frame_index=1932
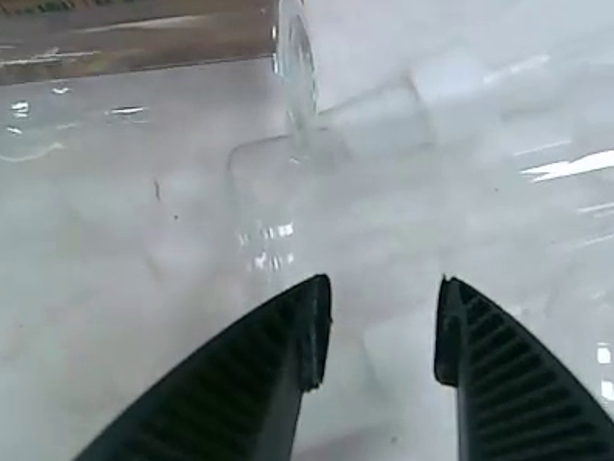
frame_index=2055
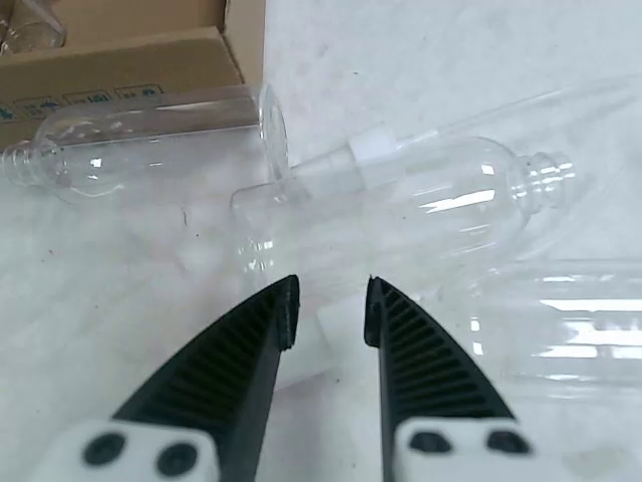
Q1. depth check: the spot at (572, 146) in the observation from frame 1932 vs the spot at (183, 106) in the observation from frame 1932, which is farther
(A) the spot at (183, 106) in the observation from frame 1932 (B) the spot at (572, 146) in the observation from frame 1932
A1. (A)

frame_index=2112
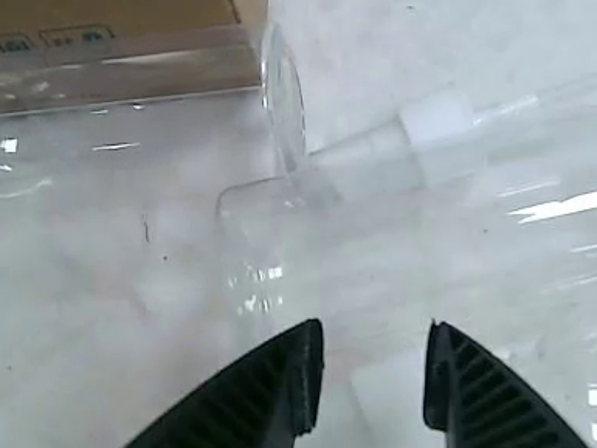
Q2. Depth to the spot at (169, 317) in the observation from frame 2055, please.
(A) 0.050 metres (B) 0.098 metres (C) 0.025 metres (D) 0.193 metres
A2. (D)

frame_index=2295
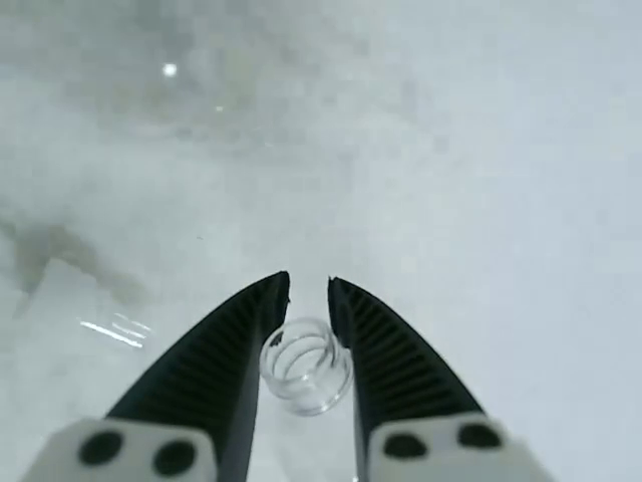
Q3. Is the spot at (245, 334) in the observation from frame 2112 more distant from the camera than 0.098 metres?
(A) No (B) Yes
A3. (B)

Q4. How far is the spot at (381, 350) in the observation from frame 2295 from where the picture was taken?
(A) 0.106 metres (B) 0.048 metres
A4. (A)

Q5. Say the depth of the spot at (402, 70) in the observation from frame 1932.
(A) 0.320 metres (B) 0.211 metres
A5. (B)

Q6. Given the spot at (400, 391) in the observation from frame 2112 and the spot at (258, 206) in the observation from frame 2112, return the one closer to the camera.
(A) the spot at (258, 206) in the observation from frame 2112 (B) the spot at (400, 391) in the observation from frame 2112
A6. (B)

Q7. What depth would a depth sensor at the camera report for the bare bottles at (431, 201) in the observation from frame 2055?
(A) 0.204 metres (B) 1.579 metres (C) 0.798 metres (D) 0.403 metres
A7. (A)

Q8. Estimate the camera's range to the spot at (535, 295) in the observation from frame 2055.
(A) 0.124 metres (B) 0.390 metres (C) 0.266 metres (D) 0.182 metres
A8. (D)

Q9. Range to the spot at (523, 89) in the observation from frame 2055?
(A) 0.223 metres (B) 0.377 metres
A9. (A)

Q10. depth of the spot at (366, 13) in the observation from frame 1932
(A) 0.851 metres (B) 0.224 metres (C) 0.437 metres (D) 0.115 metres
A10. (B)

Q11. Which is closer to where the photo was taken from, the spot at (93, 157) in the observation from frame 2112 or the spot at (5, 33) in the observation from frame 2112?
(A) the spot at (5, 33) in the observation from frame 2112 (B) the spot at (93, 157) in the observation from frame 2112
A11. (A)

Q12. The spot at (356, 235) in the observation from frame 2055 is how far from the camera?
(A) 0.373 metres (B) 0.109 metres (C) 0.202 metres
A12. (C)

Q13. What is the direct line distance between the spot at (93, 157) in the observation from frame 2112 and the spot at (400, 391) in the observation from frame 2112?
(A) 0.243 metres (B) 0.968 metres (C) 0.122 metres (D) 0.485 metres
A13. (C)

